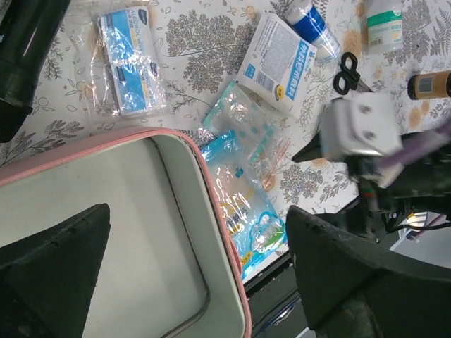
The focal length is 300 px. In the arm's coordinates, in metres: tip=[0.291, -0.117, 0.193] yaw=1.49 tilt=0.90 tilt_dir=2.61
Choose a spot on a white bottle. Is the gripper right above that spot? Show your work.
White bottle: at (302, 17)
Going straight down, the gripper lands at: (113, 176)
Error right in the image: about 0.228 m
Error up in the image: about 0.188 m
Image right, in the arm's axes = (cos(yaw), sin(yaw)) = (cos(1.49), sin(1.49)) = (0.081, 0.997)
Image up, in the arm's axes = (-sin(yaw), cos(yaw)) = (-0.997, 0.081)
Move = error right * image right + error up * image up = 0.228 * (0.081, 0.997) + 0.188 * (-0.997, 0.081) = (-0.169, 0.243) m
Goal = tip + move = (0.291, -0.117) + (-0.169, 0.243) = (0.122, 0.126) m
Distance to move = sqrt((-0.169)^2 + 0.243^2) = 0.296 m
Lined up (within 0.02 m)? 0.296 >= 0.02, so no
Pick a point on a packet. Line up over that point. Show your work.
Packet: at (254, 223)
Going straight down, the gripper lands at: (113, 176)
Error right in the image: about 0.173 m
Error up in the image: about -0.068 m
Image right, in the arm's axes = (cos(yaw), sin(yaw)) = (cos(1.49), sin(1.49)) = (0.081, 0.997)
Image up, in the arm's axes = (-sin(yaw), cos(yaw)) = (-0.997, 0.081)
Move = error right * image right + error up * image up = 0.173 * (0.081, 0.997) + (-0.068) * (-0.997, 0.081) = (0.082, 0.167) m
Goal = tip + move = (0.291, -0.117) + (0.082, 0.167) = (0.373, 0.050) m
Distance to move = sqrt(0.082^2 + 0.167^2) = 0.186 m
Lined up to begin with (within 0.02 m)? 0.186 >= 0.02, so no
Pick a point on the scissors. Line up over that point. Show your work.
Scissors: at (348, 74)
Going straight down, the gripper lands at: (113, 176)
Error right in the image: about 0.354 m
Error up in the image: about 0.138 m
Image right, in the arm's axes = (cos(yaw), sin(yaw)) = (cos(1.49), sin(1.49)) = (0.081, 0.997)
Image up, in the arm's axes = (-sin(yaw), cos(yaw)) = (-0.997, 0.081)
Move = error right * image right + error up * image up = 0.354 * (0.081, 0.997) + 0.138 * (-0.997, 0.081) = (-0.109, 0.364) m
Goal = tip + move = (0.291, -0.117) + (-0.109, 0.364) = (0.182, 0.247) m
Distance to move = sqrt((-0.109)^2 + 0.364^2) = 0.380 m
Lined up to begin with (within 0.02 m)? 0.380 >= 0.02, so no
